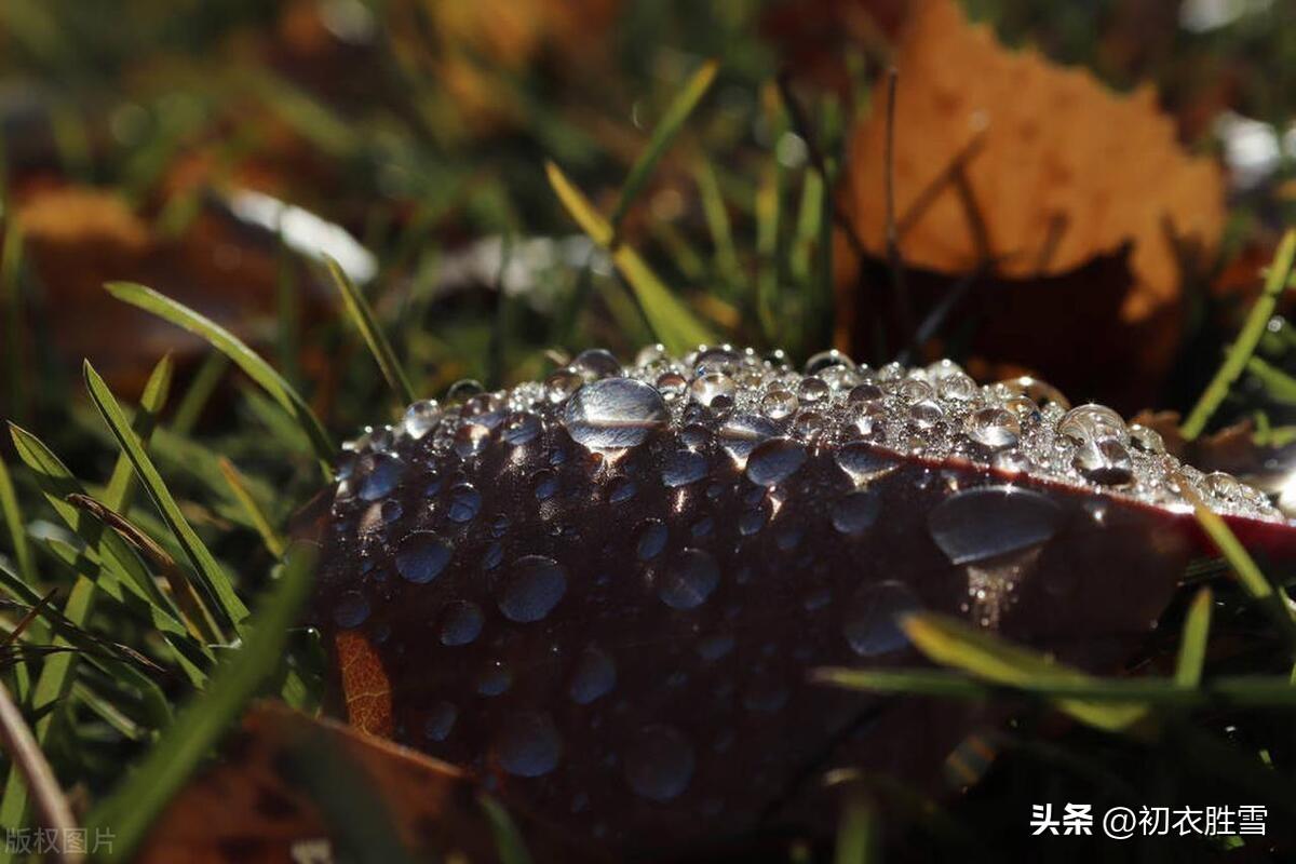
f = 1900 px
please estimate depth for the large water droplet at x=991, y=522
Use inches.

~3.3 inches.

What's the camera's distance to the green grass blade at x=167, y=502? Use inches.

~3.7 inches.

